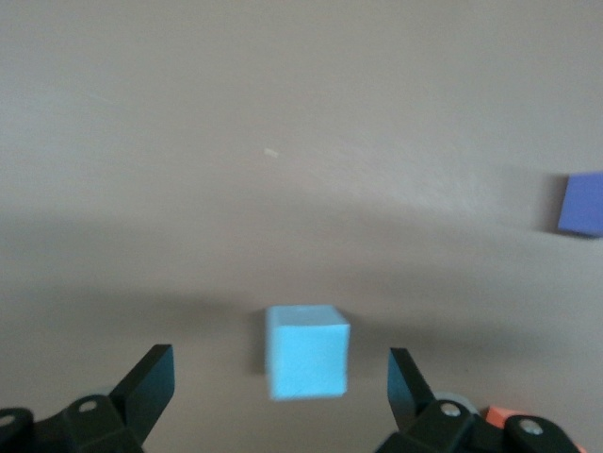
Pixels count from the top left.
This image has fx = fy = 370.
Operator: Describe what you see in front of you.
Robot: I see a plain greyish surface with a light blue block sitting near my two black gripper fingers. A darker blue-violet block is partly in view at the right edge, and a bit of something orange shows behind the right finger.
Operator: What's the camera's distance to pixel (467, 127) in inches? Format: JSON
Robot: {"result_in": 14.2}
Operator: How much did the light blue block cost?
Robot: I can't tell the price of the block from the photo.
Operator: What's the camera's distance to pixel (557, 345) in inches? Format: JSON
Robot: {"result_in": 15.5}
Operator: Find the distance between the blue block at (307, 351) and the camera. [inches] Format: JSON
Robot: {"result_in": 11.1}
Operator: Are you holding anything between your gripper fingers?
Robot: No, nothing is gripped.
Operator: Relative to the camera, is the purple block at (581, 202) farther off than pixel (69, 190)? Format: JSON
Robot: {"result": true}
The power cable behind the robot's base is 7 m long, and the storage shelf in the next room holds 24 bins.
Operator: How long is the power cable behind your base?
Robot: It is 7 m long.
